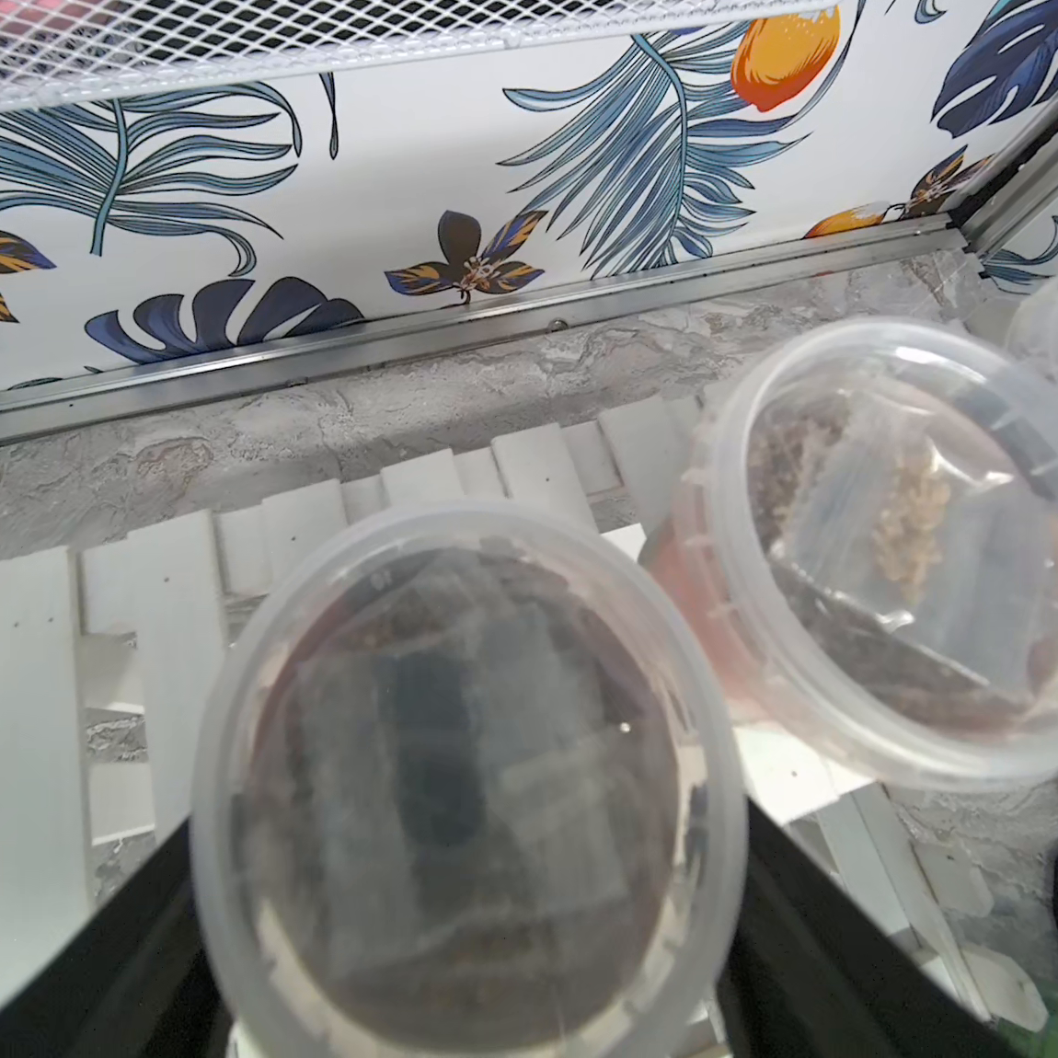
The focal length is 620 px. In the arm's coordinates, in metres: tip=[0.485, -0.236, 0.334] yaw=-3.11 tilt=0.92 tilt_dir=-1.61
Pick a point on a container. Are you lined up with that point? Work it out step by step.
Container: at (903, 554)
Spot straight below the gripper: (434, 795)
Offset right in the picture ≈ 0.065 m
Offset up in the picture ≈ 0.035 m
Picture right, in the arm's axes = (cos(yaw), sin(yaw)) = (cos(-3.11), sin(-3.11)) = (-1.000, -0.032)
Picture up, in the arm's axes = (-sin(yaw), cos(yaw)) = (0.032, -1.000)
Move = offset right × picture right + offset up × picture up = 0.065 × (-1.000, -0.032) + 0.035 × (0.032, -1.000) = (-0.064, -0.037) m
Target = tip + move = (0.485, -0.236) + (-0.064, -0.037) = (0.421, -0.273) m
Distance to move = √((-0.064)² + (-0.037)²) = 0.074 m
Lined up (within 0.02 m)? 0.074 ≥ 0.02, so no
